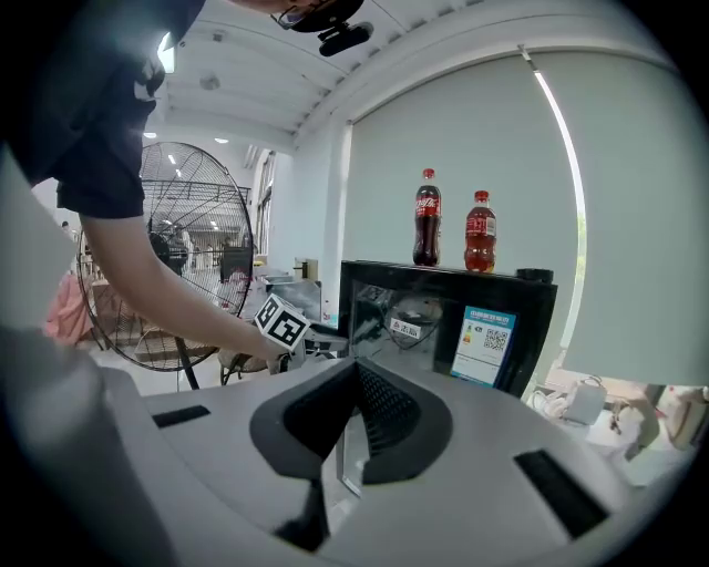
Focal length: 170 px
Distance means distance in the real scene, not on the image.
Between the point at [476, 155] and the point at [267, 141], what's the distance? approx. 263.1 centimeters
Please determine whether the point at [476, 155] is closer to the camera than the point at [314, 310]. Return a boolean. true
Work out how far the point at [267, 141] is from the camera's viewpoint. approx. 185.8 centimeters
Estimate the distance from the camera to the point at [479, 316]. approx. 19.1 centimeters
Given 60 centimeters, is the point at [304, 306] nearer the camera than that? Return a boolean. false
Tell me the distance from the viewpoint to the point at [257, 367]. approx. 85.1 centimeters
Measure the straight-line distance from the point at [257, 367] to the point at [304, 306]. approx. 72.4 centimeters
